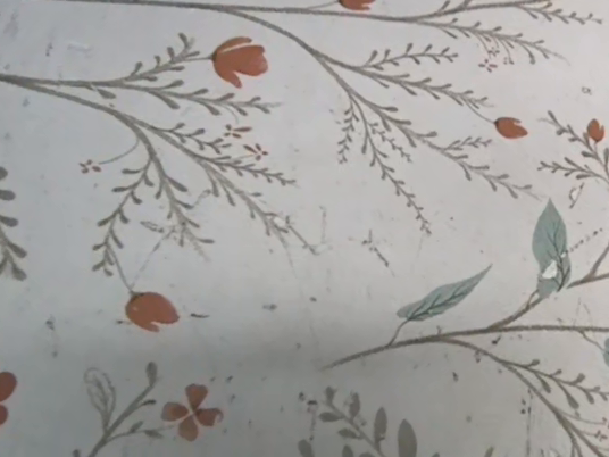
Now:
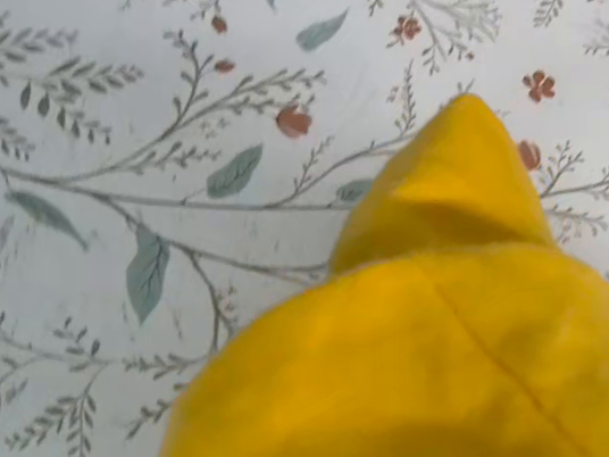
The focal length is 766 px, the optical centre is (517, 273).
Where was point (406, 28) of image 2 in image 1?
out of view
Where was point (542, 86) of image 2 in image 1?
out of view
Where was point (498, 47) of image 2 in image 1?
out of view
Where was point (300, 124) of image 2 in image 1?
out of view
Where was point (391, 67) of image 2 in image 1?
out of view
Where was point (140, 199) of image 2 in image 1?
out of view
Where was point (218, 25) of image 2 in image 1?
out of view
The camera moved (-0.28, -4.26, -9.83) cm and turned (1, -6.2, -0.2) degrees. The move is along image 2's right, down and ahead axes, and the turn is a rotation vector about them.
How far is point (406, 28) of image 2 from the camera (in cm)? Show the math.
Same point in image 1: out of view, so can't triangulate
Depth ≈ 37.6 cm
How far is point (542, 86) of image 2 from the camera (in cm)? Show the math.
Same point in image 1: out of view, so can't triangulate
Depth ≈ 37.3 cm
